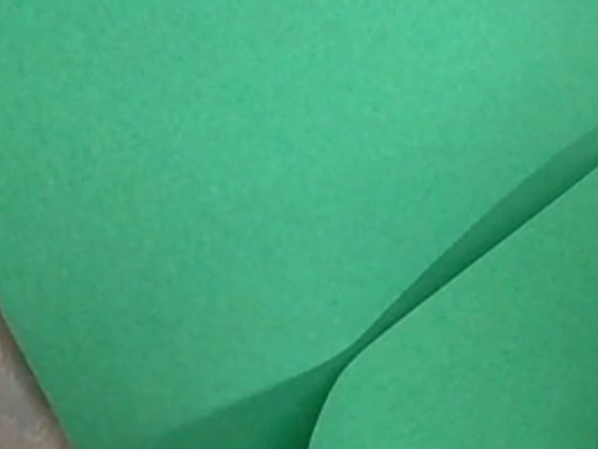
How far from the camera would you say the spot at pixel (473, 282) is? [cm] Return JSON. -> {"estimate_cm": 11.7}
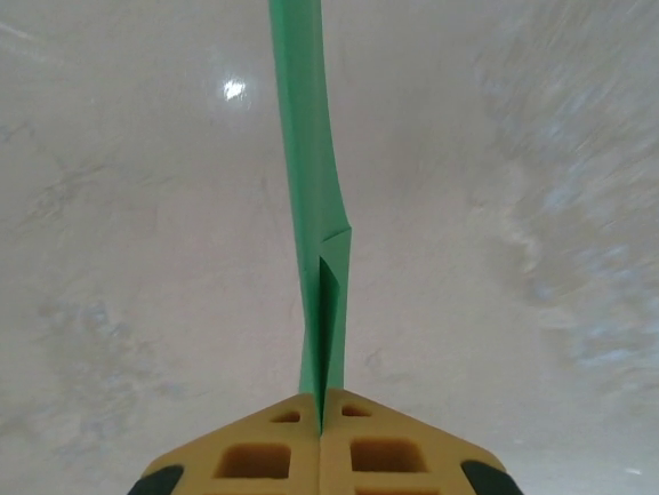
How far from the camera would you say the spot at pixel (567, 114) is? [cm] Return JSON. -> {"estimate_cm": 19.4}
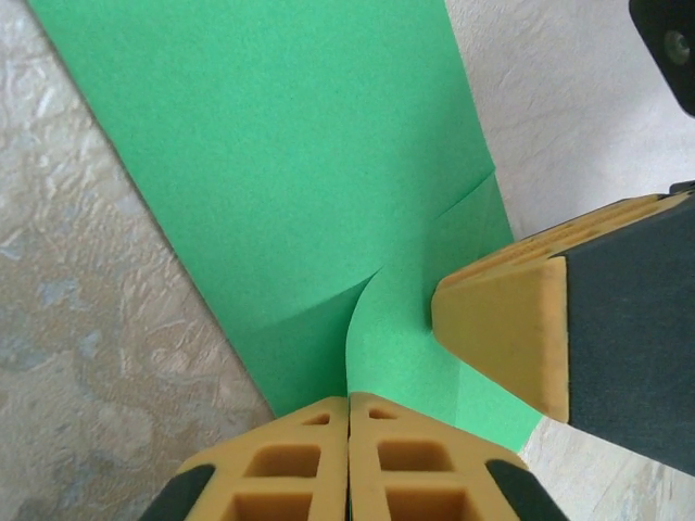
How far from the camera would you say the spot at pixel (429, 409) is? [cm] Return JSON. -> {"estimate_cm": 12.2}
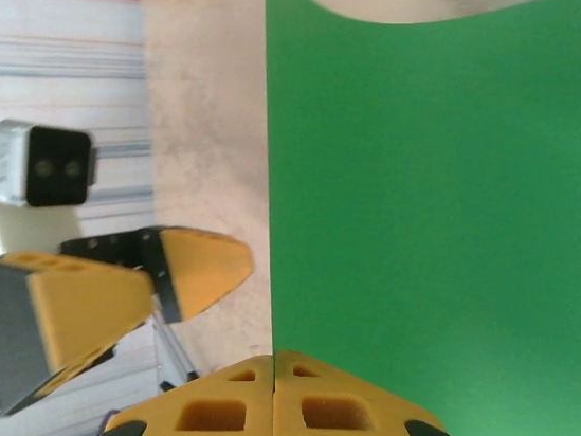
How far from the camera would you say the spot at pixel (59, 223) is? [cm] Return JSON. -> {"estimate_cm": 22.3}
